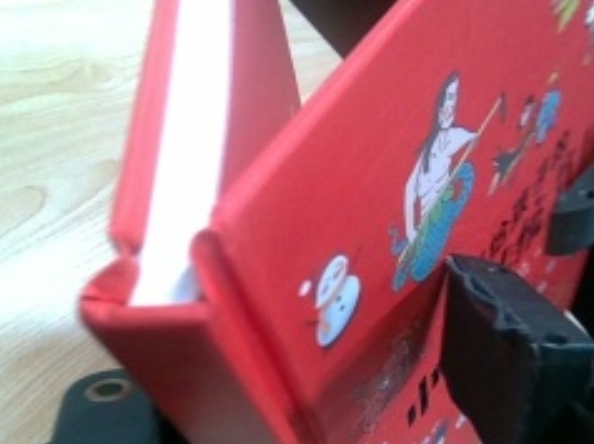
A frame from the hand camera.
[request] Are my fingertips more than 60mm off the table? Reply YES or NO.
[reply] YES
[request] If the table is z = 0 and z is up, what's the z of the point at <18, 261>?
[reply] 0mm
